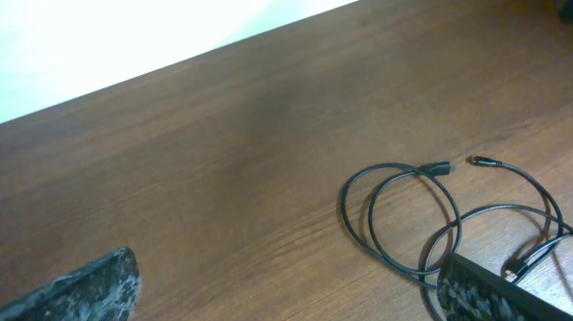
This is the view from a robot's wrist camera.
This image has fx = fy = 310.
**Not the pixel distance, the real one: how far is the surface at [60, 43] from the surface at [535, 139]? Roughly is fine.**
Somewhere around 776 millimeters.

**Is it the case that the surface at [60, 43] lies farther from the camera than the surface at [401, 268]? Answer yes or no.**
yes

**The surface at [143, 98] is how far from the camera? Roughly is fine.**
It's 560 millimeters away.

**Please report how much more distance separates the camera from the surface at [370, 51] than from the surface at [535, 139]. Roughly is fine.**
Around 106 millimeters deeper.

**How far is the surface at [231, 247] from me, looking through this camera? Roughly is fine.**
The depth is 429 millimeters.

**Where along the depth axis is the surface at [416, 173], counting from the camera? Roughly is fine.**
Somewhere near 479 millimeters.

